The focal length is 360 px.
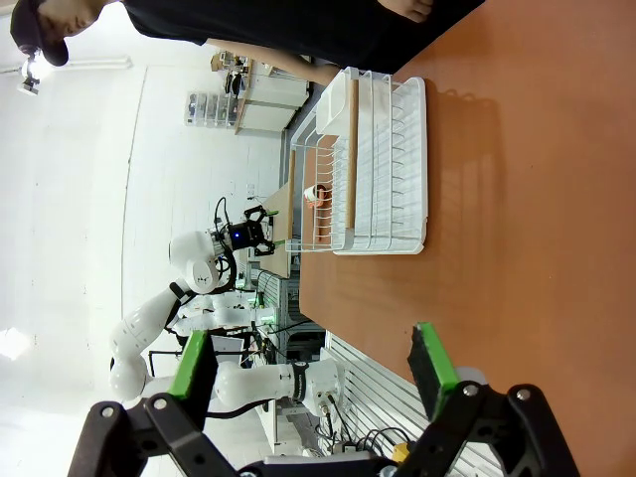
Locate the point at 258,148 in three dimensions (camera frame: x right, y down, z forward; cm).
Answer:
(-67.1, -108.8, 390.6)

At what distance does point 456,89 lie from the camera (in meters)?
0.516

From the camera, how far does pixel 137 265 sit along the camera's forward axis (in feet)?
10.986

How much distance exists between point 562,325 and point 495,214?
0.581 ft

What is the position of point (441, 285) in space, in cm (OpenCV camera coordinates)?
(19.6, 6.4, 55.0)

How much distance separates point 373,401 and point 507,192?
26.29 inches

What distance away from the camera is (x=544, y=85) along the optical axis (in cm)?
34.2

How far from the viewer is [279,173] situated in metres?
3.979

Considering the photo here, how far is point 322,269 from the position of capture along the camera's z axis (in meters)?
1.172

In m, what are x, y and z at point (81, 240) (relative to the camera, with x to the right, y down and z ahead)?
(-2.418, -0.047, 3.128)

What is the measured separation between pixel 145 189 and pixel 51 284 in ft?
4.740

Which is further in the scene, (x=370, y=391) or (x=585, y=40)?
(x=370, y=391)

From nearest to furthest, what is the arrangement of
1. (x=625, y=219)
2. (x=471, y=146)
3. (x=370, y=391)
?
(x=625, y=219)
(x=471, y=146)
(x=370, y=391)

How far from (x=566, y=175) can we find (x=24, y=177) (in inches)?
170.26

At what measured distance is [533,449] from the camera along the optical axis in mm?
72

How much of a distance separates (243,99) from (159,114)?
96.7cm

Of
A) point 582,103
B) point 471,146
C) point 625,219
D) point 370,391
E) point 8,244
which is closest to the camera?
point 625,219

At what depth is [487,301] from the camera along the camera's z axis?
0.444m

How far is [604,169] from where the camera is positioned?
0.271 metres

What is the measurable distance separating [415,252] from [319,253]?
63.8 cm

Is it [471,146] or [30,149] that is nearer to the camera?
[471,146]

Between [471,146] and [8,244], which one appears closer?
[471,146]

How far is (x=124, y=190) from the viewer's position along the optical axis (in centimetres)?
332.6
